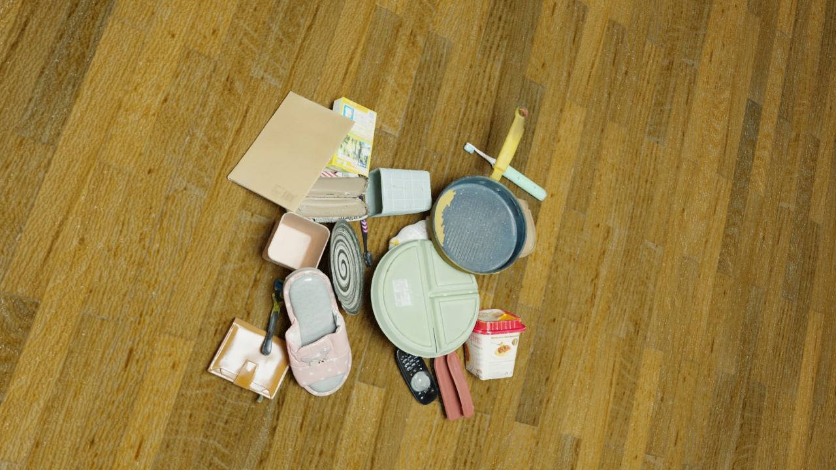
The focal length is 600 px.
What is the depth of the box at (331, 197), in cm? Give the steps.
Opposite edges: (293, 211), (368, 210)
Real span across the line of sight ≈ 14.2 cm
Span in the image = √((368 - 293)² + (211 - 210)²) = 75 px
Distance from the camera = focal length × real span / span in the image = 600 × 14.2 / 75 = 113.6 cm
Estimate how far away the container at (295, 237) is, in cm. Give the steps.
Opposite edges: (271, 232), (322, 254)
Real span across the line of sight ≈ 10.1 cm
Span in the image = √((322 - 271)² + (254 - 232)²) = 56 px
Distance from the camera = focal length × real span / span in the image = 600 × 10.1 / 56 = 108.2 cm
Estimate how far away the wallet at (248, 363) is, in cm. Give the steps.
Opposite edges: (221, 342), (286, 373)
Real span across the line of sight ≈ 13.0 cm
Span in the image = √((286 - 221)² + (373 - 342)²) = 72 px
Distance from the camera = focal length × real span / span in the image = 600 × 13.0 / 72 = 108.3 cm
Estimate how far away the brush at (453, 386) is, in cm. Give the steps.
Opposite edges: (451, 352), (468, 417)
Real span across the line of sight ≈ 13.8 cm
Span in the image = √((468 - 451)² + (417 - 352)²) = 67 px
Distance from the camera = focal length × real span / span in the image = 600 × 13.8 / 67 = 123.6 cm
